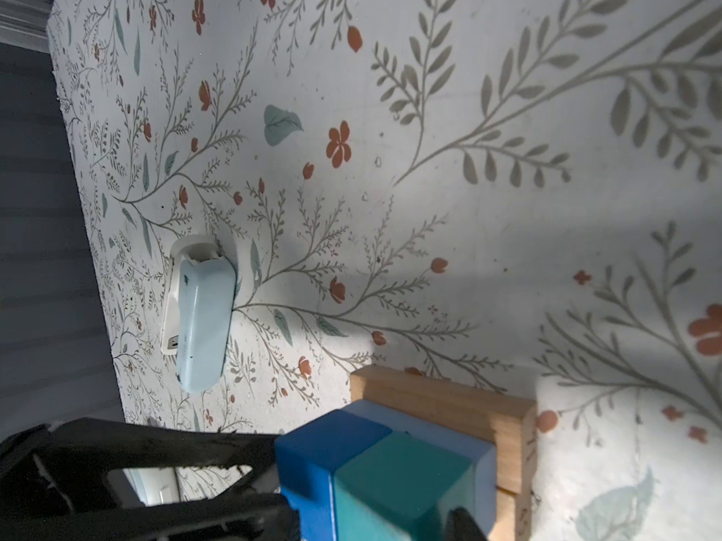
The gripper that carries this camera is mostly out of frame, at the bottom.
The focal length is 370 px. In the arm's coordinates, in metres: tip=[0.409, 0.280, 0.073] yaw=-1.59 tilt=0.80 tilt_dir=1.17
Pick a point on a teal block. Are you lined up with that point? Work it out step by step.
Teal block: at (400, 486)
Where the gripper would land if lowered vertically: (372, 525)
Offset right in the image ≈ 0.002 m
Offset up in the image ≈ 0.007 m
Image right, in the arm's axes = (cos(yaw), sin(yaw)) = (cos(-1.59), sin(-1.59)) = (-0.019, -1.000)
Image up, in the arm's axes = (-sin(yaw), cos(yaw)) = (1.000, -0.019)
Move = offset right × image right + offset up × image up = 0.002 × (-0.019, -1.000) + 0.007 × (1.000, -0.019) = (0.007, -0.002) m
Target = tip + move = (0.409, 0.280) + (0.007, -0.002) = (0.416, 0.278) m
Distance to move = √(0.007² + (-0.002)²) = 0.007 m
Lined up (within 0.02 m)? 0.007 < 0.02, so yes
